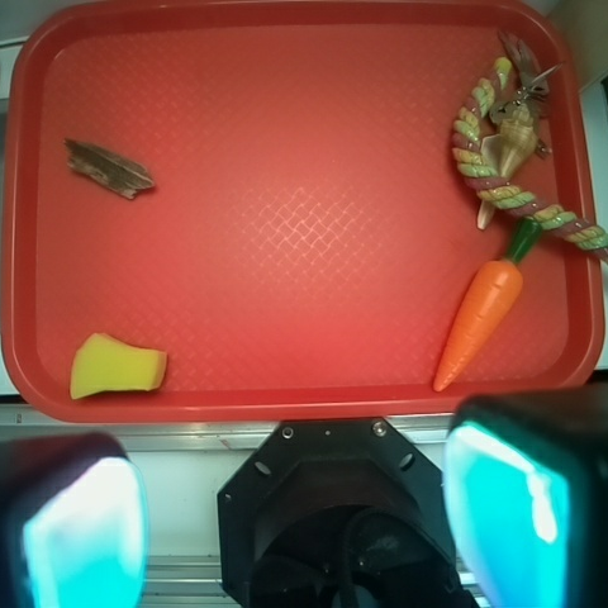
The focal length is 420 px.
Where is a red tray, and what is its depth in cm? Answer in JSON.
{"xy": [293, 51], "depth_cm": 30.1}
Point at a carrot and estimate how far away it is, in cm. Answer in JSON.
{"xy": [481, 322], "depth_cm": 26.8}
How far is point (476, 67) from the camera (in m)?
0.300
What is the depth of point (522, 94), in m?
0.287
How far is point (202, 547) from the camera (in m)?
0.283
